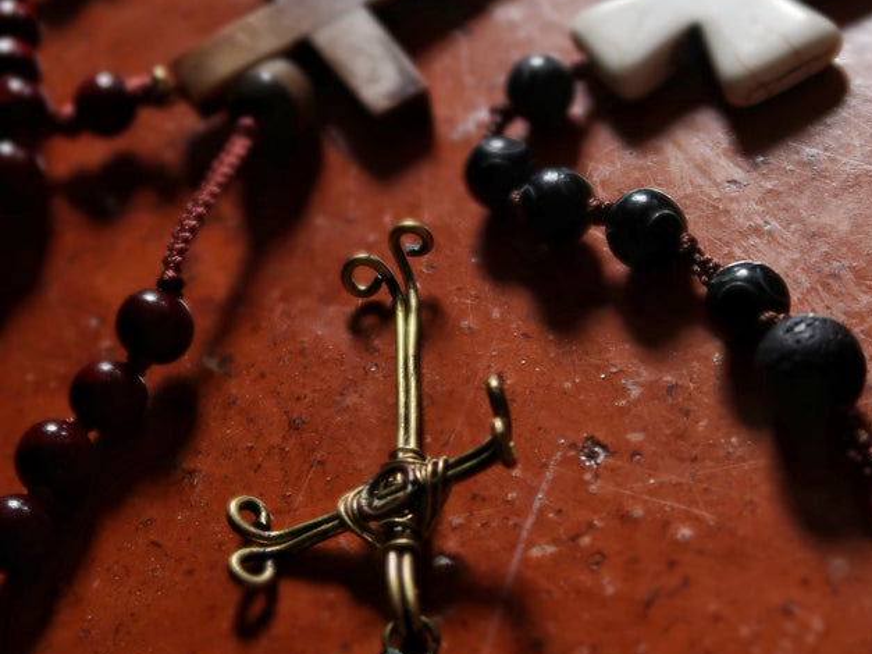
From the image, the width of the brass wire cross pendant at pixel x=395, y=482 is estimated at 1 inch.
